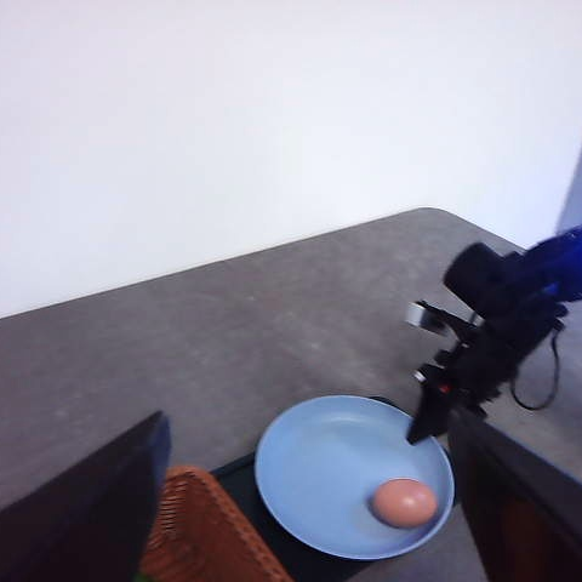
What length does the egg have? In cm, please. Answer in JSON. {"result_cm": 6.4}
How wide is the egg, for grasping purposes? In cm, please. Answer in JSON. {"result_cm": 4.5}
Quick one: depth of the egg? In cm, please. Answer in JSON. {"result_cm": 53.9}
